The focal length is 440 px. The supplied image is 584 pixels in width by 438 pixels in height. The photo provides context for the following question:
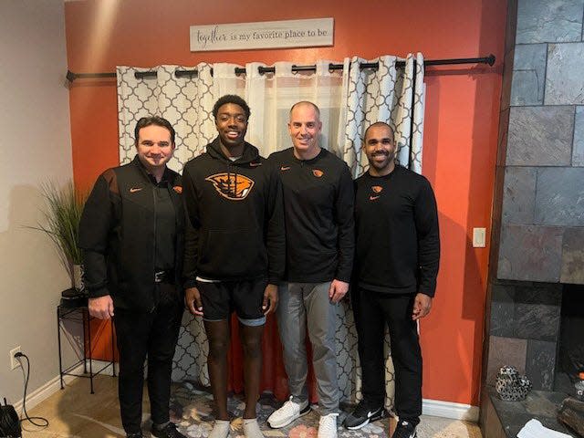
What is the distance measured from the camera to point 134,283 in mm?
1896

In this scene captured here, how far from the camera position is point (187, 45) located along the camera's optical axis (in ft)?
8.38

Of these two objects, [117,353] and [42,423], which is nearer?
[42,423]

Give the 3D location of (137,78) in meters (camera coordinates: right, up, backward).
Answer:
(-0.90, 0.82, -2.57)

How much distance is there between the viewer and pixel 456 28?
2.23 meters

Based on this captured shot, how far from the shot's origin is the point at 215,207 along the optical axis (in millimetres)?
1967

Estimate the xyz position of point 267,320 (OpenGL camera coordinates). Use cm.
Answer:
(-14, -59, -255)

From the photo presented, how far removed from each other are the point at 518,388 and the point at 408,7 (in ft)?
6.42

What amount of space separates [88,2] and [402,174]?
2.13 meters

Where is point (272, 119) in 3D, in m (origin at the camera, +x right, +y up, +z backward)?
(-0.11, 0.55, -2.46)

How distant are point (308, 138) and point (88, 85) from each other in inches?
60.3

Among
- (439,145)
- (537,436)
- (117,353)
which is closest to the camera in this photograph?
(537,436)

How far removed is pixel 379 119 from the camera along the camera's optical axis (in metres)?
2.28

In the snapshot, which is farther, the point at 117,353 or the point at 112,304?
the point at 117,353

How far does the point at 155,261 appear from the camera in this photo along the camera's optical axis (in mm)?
1930

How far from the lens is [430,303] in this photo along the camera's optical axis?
7.04 feet

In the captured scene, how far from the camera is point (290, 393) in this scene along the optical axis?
7.98 ft

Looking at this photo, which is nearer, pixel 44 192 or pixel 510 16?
pixel 510 16

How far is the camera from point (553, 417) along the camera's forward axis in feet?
6.49

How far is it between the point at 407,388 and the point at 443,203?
96cm

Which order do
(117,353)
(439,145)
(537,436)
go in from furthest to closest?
(117,353) → (439,145) → (537,436)

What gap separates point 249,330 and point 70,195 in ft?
4.82

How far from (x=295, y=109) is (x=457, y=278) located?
1246mm
